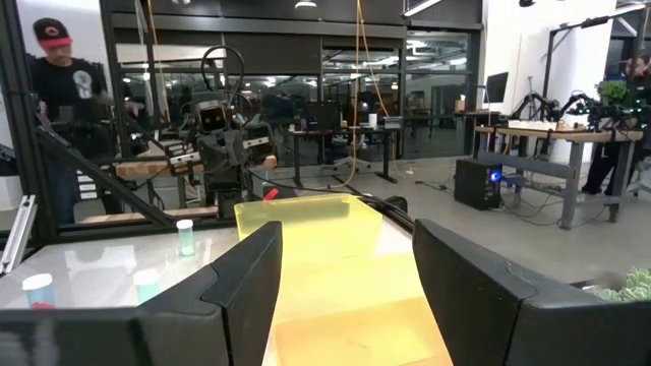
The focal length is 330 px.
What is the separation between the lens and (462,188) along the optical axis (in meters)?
3.686

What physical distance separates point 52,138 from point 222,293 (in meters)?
0.766

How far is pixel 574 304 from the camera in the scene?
5.2 cm

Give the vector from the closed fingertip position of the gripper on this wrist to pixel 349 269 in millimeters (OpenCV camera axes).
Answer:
(22, 95, 318)

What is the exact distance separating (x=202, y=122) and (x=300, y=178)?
4.002 metres

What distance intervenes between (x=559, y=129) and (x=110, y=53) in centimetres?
349.8

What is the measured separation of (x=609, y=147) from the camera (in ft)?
10.139

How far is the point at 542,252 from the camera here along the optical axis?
246.0cm

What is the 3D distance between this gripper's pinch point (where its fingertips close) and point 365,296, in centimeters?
35.7

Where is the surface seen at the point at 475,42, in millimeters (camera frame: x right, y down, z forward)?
(2377, -2189, 5177)

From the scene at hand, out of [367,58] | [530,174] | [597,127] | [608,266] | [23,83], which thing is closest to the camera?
[23,83]

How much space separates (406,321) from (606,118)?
3542mm

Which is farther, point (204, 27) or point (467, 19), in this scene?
point (467, 19)

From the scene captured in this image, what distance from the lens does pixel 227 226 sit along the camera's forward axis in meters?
0.738

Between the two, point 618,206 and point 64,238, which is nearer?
point 64,238

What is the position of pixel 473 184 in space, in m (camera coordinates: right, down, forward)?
(1.603, 0.033, 3.555)

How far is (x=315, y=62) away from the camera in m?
4.647

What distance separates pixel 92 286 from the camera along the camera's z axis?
50.6cm

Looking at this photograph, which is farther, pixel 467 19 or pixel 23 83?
pixel 467 19

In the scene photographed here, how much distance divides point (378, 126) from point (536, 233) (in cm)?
221.7

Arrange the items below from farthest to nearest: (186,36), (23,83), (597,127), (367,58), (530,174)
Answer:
(367,58)
(186,36)
(530,174)
(597,127)
(23,83)

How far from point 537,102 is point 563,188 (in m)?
1.148

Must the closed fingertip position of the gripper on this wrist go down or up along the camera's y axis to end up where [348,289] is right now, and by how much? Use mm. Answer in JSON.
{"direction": "down", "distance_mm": 121}

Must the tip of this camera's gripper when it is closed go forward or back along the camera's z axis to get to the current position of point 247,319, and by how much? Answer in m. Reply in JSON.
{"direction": "back", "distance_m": 0.039}

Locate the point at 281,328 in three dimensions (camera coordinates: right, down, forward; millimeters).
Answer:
(-52, 179, 401)

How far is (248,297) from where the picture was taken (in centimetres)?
7.0

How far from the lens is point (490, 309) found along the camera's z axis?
68 mm
